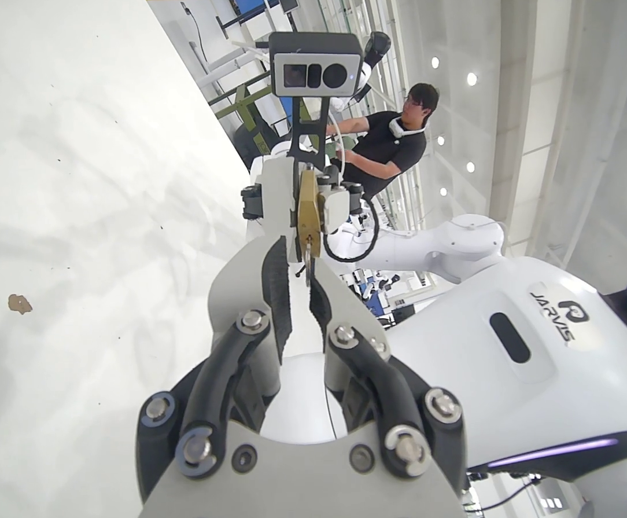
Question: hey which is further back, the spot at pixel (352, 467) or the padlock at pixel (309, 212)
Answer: padlock at pixel (309, 212)

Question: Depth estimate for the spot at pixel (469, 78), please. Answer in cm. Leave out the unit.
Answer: 392

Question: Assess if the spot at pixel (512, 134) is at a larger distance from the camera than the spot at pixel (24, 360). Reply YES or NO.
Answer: YES.

